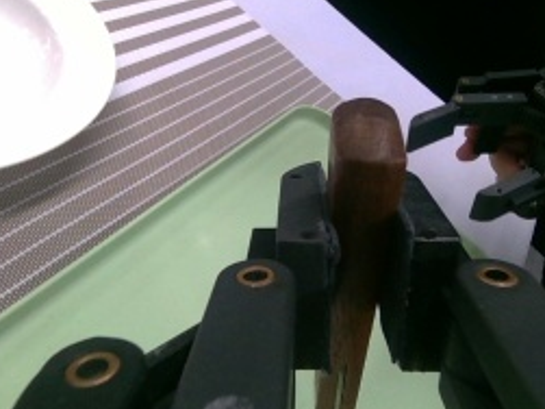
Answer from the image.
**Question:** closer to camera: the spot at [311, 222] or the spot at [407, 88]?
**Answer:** The spot at [311, 222]

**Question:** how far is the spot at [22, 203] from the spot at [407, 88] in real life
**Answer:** About 43.2 centimeters

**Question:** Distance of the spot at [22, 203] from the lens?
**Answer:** About 26.9 centimeters

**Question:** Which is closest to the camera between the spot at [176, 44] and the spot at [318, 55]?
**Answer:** The spot at [176, 44]

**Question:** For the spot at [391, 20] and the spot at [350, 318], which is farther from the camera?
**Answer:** The spot at [391, 20]

